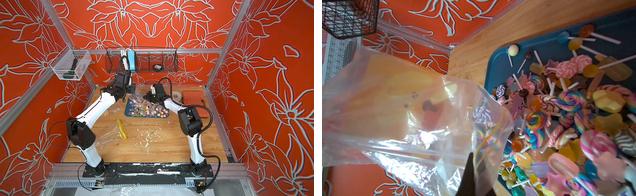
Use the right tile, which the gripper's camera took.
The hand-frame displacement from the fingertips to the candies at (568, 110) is 10 centimetres to the right, 2 centimetres up and 4 centimetres forward.
